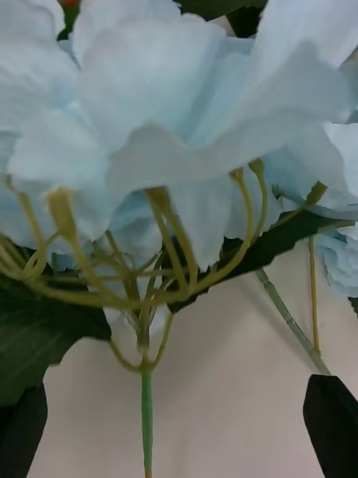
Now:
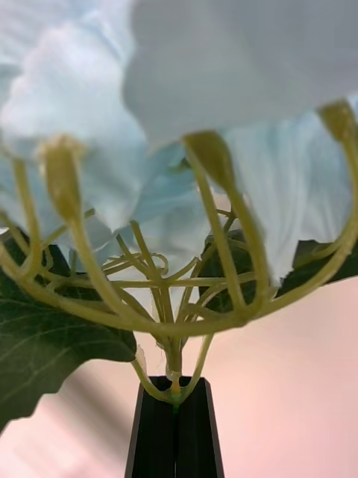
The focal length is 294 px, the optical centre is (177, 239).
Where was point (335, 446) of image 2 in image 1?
out of view
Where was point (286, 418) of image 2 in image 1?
out of view
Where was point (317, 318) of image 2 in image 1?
out of view
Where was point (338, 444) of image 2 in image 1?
out of view
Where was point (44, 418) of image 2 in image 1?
out of view
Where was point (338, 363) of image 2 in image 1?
out of view
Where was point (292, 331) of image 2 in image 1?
out of view
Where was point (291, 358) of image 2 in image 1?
out of view
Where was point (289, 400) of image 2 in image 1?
out of view
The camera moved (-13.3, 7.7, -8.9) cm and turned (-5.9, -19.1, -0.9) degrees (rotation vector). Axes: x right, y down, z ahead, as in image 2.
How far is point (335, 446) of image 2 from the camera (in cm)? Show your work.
In image 1: out of view, so can't triangulate
Depth ≈ 28.1 cm
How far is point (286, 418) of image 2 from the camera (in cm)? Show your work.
In image 1: out of view, so can't triangulate
Depth ≈ 27.6 cm
